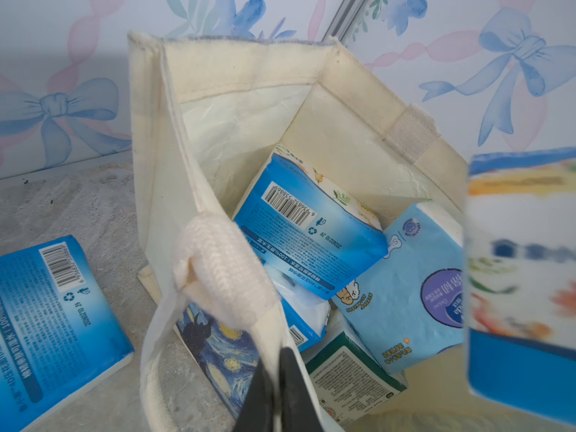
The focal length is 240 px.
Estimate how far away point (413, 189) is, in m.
0.24
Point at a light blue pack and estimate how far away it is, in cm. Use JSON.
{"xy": [44, 339], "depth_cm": 19.9}
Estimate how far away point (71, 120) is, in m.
0.31
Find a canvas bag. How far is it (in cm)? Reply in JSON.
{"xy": [226, 96], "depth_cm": 14.2}
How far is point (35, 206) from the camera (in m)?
0.30
